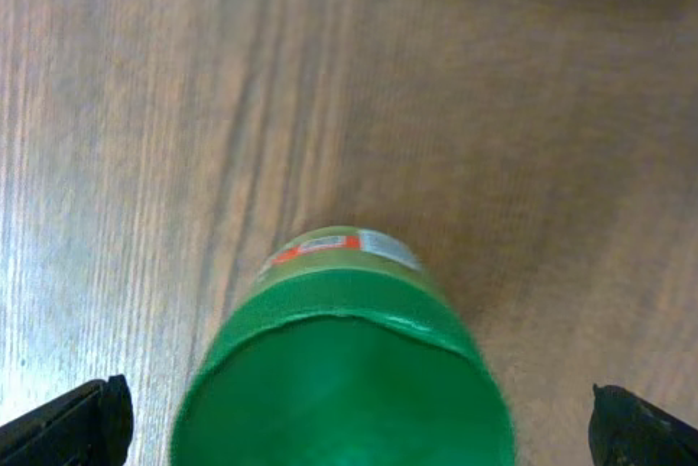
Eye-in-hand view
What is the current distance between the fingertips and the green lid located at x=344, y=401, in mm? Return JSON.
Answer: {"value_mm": 20}
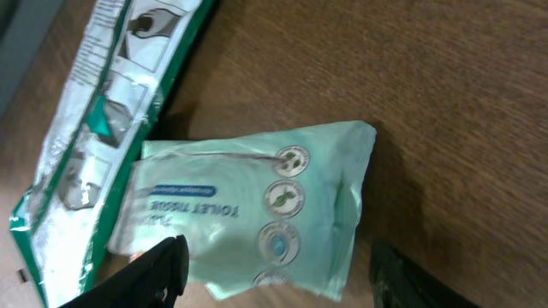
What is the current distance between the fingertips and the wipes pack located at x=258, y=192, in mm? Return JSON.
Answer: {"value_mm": 22}
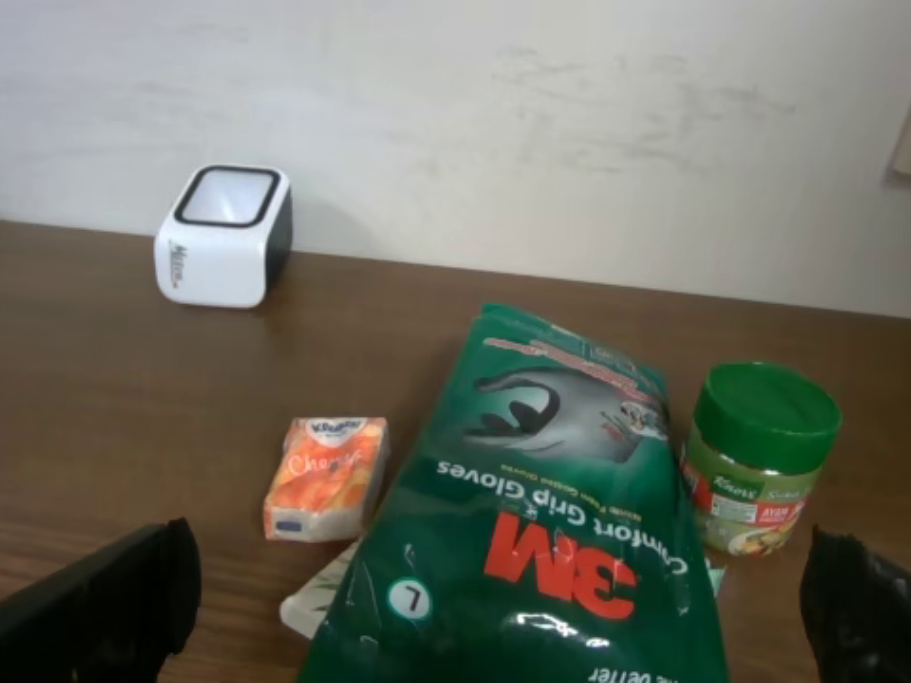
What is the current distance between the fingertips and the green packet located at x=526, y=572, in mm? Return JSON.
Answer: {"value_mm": 137}
